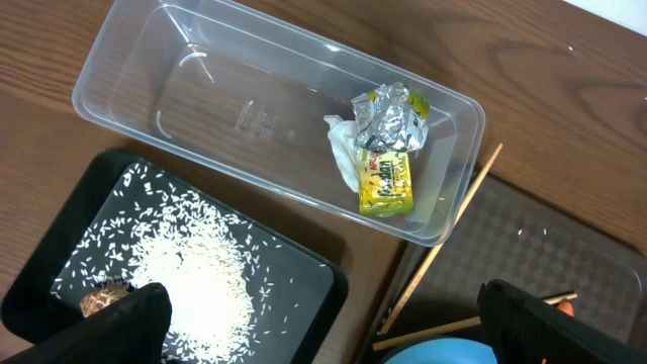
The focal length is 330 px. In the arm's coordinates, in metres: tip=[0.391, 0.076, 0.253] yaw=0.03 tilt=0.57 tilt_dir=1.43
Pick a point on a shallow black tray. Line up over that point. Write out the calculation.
Shallow black tray: pixel (38, 314)
Spot straight below the gripper: (298, 240)
Offset right in the picture: about -0.247 m
Offset up in the picture: about -0.072 m
Picture right, in the arm's axes = (cos(yaw), sin(yaw)) = (cos(0.03), sin(0.03)) = (1.000, 0.030)
Picture up, in the arm's axes = (-sin(yaw), cos(yaw)) = (-0.030, 1.000)
Move = offset right * picture right + offset up * picture up = -0.247 * (1.000, 0.030) + (-0.072) * (-0.030, 1.000) = (-0.245, -0.079) m
Target = tip + move = (0.391, 0.076) + (-0.245, -0.079) = (0.146, -0.003) m
Distance to move = sqrt((-0.245)^2 + (-0.079)^2) = 0.257 m
Already lined up (within 0.02 m)? 0.257 >= 0.02, so no
